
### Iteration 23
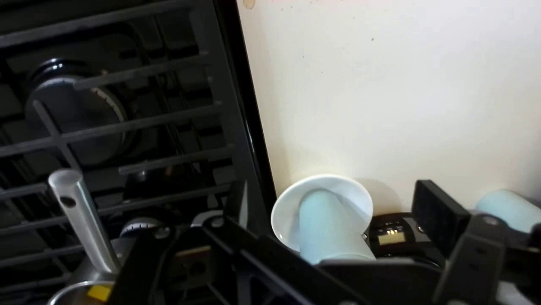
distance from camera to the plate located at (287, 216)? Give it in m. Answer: From the lens, the plate located at (287, 216) is about 0.404 m away.
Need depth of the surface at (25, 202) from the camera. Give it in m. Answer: The distance from the camera to the surface at (25, 202) is 0.401 m.

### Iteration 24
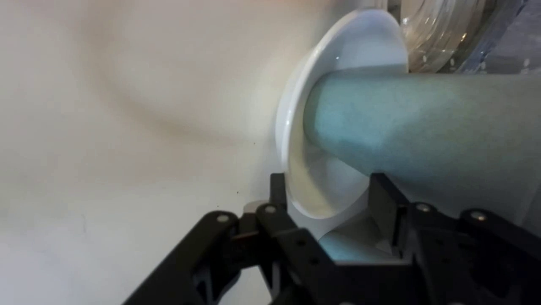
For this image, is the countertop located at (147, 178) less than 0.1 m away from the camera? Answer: no
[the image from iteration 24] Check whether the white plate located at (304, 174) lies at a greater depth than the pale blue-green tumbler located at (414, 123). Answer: yes
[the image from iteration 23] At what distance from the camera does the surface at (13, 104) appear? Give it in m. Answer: The scene depth at the surface at (13, 104) is 0.344 m.
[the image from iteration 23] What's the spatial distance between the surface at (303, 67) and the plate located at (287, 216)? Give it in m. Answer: Between the surface at (303, 67) and the plate located at (287, 216), the distance is 0.187 m.
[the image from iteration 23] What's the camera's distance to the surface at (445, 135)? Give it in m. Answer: Measured from the camera, the surface at (445, 135) is 0.398 m away.
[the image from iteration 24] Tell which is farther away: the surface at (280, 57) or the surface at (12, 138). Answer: Between the surface at (12, 138) and the surface at (280, 57), the one that lies farther from the camera is the surface at (280, 57).
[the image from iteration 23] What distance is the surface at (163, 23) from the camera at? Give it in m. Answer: The surface at (163, 23) lies at roughly 0.307 m from the camera.
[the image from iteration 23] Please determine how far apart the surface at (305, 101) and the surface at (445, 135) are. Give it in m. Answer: Between the surface at (305, 101) and the surface at (445, 135), the distance is 0.190 m.
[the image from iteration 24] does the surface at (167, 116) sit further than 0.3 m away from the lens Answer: no
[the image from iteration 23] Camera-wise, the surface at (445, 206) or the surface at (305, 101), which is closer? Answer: The surface at (445, 206) and the surface at (305, 101) differ in depth, and the closer of them is the surface at (445, 206).
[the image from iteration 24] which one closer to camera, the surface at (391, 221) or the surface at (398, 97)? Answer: Comparing how far the surface at (391, 221) and the surface at (398, 97) are from the camera, the nearer is the surface at (391, 221).
